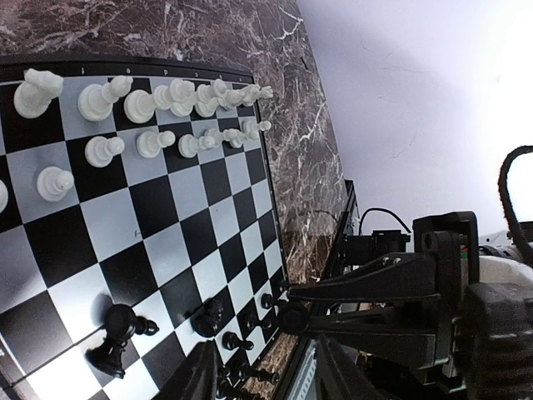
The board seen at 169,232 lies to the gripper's left.
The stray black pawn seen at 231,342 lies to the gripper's left.
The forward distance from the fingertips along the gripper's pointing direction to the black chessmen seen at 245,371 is 8cm.
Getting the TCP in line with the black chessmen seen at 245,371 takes 2cm to the left and 14cm down.
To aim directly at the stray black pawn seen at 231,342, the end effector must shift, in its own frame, down.
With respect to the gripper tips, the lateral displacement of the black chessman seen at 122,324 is 7cm to the left.
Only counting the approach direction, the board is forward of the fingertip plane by 9cm.
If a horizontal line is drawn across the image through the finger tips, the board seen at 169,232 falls above it.
